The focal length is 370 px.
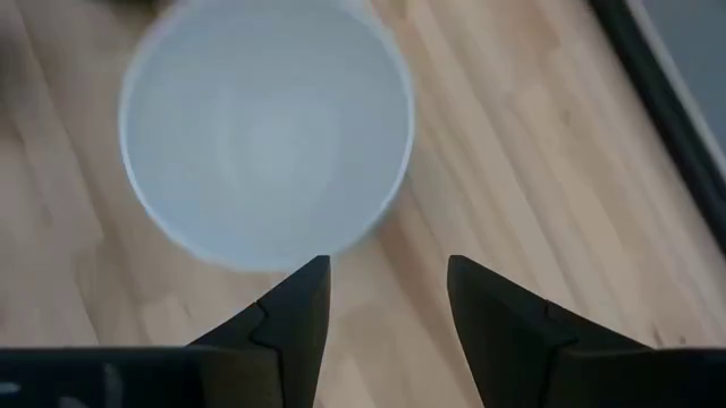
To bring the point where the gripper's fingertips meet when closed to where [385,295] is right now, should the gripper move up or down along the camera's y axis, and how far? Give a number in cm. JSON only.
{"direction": "down", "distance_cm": 6.6}

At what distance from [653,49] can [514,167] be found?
0.16 meters

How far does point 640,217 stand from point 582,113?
11.1 centimetres

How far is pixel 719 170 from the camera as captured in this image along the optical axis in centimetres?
33.0

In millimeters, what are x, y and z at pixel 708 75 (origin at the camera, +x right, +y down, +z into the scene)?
(320, -121, 337)

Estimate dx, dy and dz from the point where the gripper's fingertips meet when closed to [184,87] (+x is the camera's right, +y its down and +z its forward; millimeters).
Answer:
(-121, -93, 119)

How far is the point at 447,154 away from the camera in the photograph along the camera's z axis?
1.157ft

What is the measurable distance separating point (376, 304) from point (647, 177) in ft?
0.93

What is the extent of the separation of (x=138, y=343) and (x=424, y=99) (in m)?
0.37

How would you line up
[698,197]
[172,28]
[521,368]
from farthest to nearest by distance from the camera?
[698,197], [172,28], [521,368]

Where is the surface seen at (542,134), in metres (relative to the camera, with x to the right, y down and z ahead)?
(0.174, -0.069, 0.350)

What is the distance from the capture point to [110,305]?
0.37 meters

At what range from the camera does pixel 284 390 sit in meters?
0.06

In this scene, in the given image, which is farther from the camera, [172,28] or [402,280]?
[402,280]

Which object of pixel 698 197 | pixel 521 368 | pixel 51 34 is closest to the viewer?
pixel 521 368

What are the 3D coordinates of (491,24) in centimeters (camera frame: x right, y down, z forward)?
(12.7, -17.8, 35.6)

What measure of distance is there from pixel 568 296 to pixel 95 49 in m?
0.54

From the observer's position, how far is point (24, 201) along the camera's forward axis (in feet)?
1.24

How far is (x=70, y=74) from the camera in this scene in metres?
0.38

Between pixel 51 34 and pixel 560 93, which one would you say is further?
pixel 51 34

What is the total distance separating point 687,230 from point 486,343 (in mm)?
379

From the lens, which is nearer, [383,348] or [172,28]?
[172,28]

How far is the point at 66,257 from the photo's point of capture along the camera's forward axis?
37.2 centimetres

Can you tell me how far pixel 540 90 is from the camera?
0.35 meters

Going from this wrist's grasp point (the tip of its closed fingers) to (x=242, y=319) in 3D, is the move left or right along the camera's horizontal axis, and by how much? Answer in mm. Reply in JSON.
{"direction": "left", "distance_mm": 32}

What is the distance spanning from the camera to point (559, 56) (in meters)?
0.35

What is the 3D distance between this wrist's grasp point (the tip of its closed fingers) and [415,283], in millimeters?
249
